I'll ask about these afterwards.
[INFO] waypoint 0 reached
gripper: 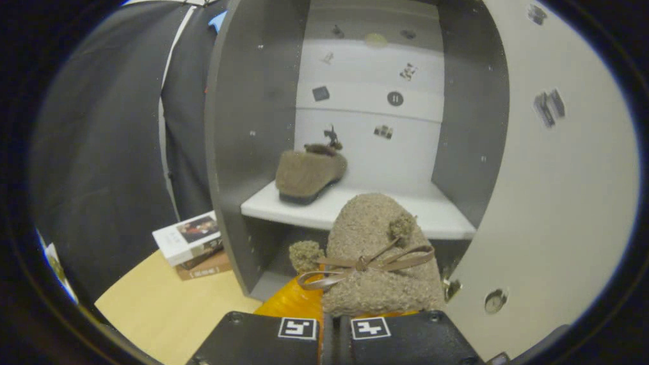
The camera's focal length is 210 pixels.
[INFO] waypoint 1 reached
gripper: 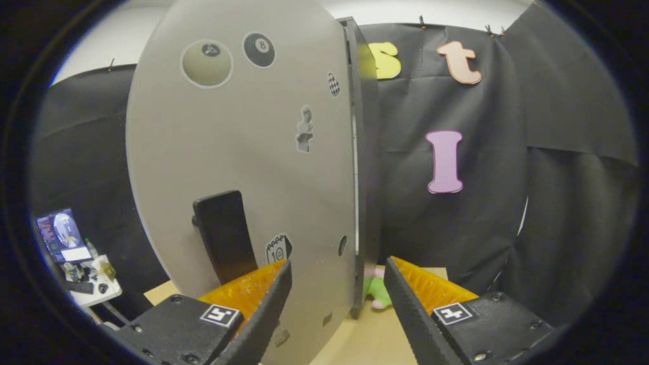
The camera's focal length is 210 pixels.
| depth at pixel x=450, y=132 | 75.6 cm. |
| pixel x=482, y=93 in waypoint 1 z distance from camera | 64.9 cm. |
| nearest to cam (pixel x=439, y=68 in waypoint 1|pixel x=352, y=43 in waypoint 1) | Pixel x=352, y=43 in waypoint 1. |
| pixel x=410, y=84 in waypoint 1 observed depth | 77.3 cm. |
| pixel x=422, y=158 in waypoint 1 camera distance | 82.8 cm. |
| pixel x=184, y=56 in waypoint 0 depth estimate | 58.1 cm. |
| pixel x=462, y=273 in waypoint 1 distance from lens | 84.7 cm. |
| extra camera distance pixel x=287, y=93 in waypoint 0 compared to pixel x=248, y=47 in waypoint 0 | 17.4 cm. |
